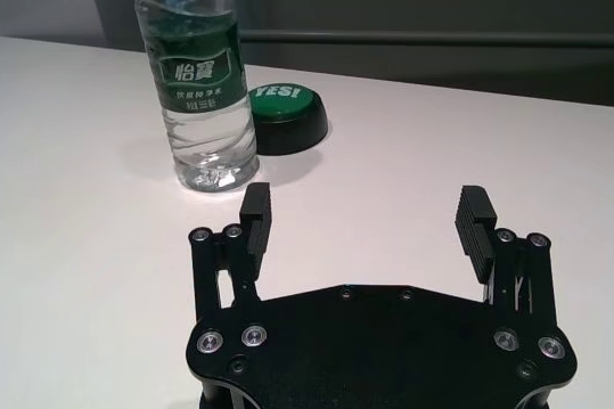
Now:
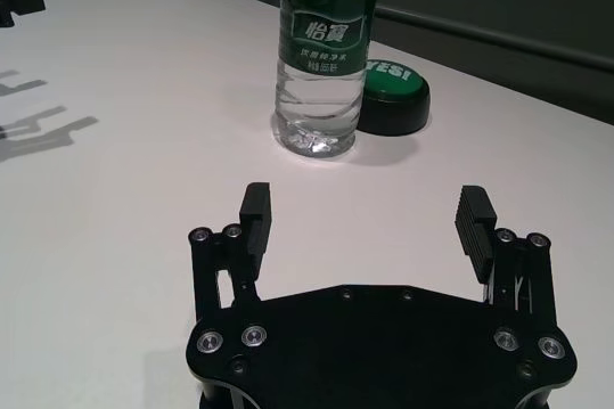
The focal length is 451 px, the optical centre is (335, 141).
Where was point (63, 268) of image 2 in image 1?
out of view
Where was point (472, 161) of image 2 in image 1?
[376, 162]
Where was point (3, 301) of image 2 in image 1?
out of view
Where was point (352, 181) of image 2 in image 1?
hidden
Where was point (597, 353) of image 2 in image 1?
hidden
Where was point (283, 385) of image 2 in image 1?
on the gripper
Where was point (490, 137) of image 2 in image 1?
[391, 134]
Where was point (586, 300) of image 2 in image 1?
hidden
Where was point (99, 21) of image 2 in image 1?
out of view
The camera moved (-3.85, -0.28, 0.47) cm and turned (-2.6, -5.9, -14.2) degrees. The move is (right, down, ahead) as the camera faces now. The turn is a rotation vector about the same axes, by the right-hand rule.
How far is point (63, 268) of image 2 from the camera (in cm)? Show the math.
Match in image 1: out of view, so can't triangulate
Estimated depth ~ 21.8 cm
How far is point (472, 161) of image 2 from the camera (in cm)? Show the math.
Match in image 1: (376, 162)
Lens distortion: small
With the camera's turn undone = (376, 162) rotated by (2.6, 5.9, 14.2) degrees = (419, 157)
Shift in x = 419 - 472 = -53 px
Pixels from centre = 419 - 335 = 84 px
Depth = (focal length * move right - pixels from centre * move ahead) / shift = (451 * (-3.85) - 84 * 0.47) / (-53) = (-1736.35 - 39.48) / (-53) = -1775.83 / (-53) = 33.5 cm
